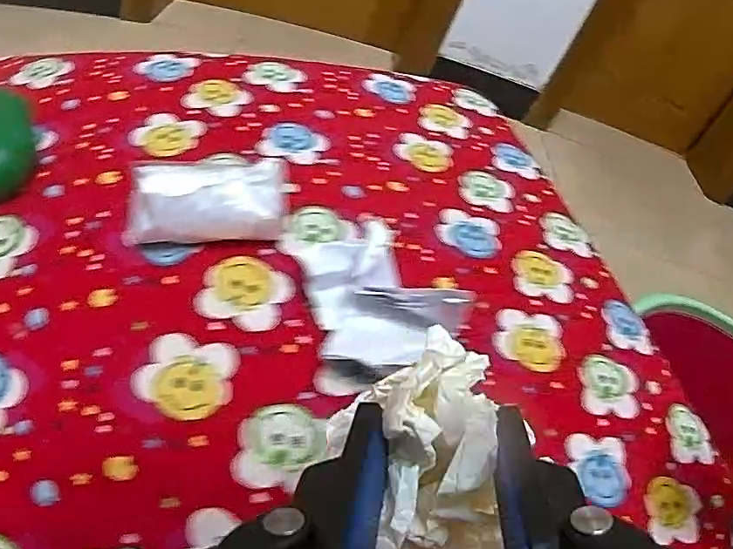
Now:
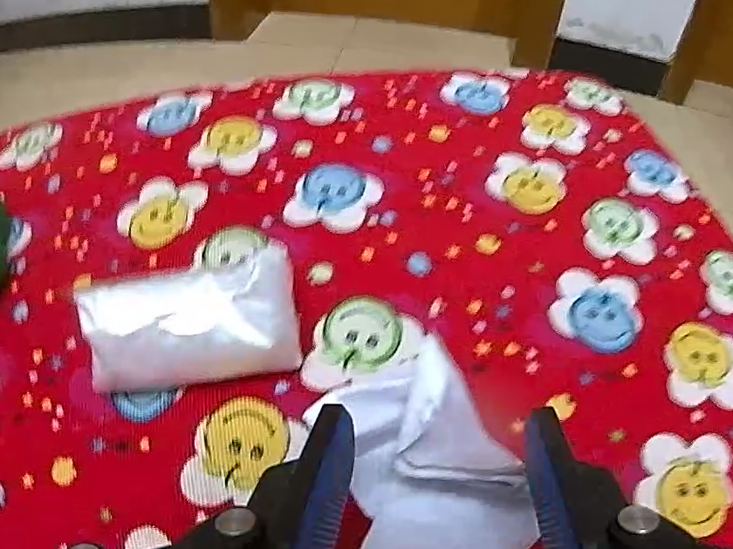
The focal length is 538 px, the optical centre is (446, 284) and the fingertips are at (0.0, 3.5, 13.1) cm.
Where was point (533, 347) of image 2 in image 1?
[428, 248]
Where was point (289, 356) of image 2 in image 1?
[276, 230]
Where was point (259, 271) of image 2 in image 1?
[268, 169]
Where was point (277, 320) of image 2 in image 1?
[277, 202]
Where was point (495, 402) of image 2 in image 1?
[405, 271]
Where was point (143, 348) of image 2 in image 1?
[184, 209]
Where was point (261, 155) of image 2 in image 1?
[239, 107]
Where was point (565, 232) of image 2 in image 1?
[450, 186]
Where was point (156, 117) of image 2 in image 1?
[153, 67]
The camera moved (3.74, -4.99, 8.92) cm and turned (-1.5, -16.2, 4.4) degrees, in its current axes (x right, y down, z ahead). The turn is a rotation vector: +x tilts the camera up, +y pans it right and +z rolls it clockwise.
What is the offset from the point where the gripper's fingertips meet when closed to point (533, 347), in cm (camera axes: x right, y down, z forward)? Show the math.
In image 1: (428, 248)
Lens distortion: small
Corrected for the turn = (428, 248) rotated by (1.5, 16.2, -4.4) degrees = (580, 228)
Shift in y = 228 - 347 = -119 px
Pixels from centre = 228 - 284 = -56 px
Depth = (focal length × move down - pixels from centre × move ahead) / shift = (538 × (-4.99) - (-56) × 8.92) / (-119) = (-2684.62 - (-499.52)) / (-119) = -2185.1 / (-119) = 18.4 cm
Right of the camera = (x - centre x) × depth / focal length = (533 - 446) × 18.4 / 538 = 3.0 cm
Down from the camera = (y - centre y) × depth / focal length = (347 - 284) × 18.4 / 538 = 2.2 cm
Offset = (right, down, depth) - fingertips = (3.0, 2.2, 18.4) - (0.0, 3.5, 13.1) = (3.0, -1.3, 5.3) cm
Between the fingers? no
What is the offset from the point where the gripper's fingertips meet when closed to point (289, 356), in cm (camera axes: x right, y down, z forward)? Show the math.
In image 1: (276, 230)
Lens distortion: small
Corrected for the turn = (276, 230) rotated by (1.5, 16.2, -4.4) degrees = (429, 225)
Shift in x = 429 - 289 = 140 px
Pixels from centre = 429 - 446 = -17 px
Depth = (focal length × move right - pixels from centre × move ahead) / shift = (538 × 3.74 - (-17) × 8.92) / 140 = (2012.12 - (-151.64)) / 140 = 2163.76 / 140 = 15.5 cm
Right of the camera ≈ -4.7 cm
Down from the camera ≈ 2.2 cm
Offset = (right, down, depth) - fingertips = (-4.7, 2.2, 15.5) - (0.0, 3.5, 13.1) = (-4.7, -1.3, 2.4) cm
Between the fingers? no
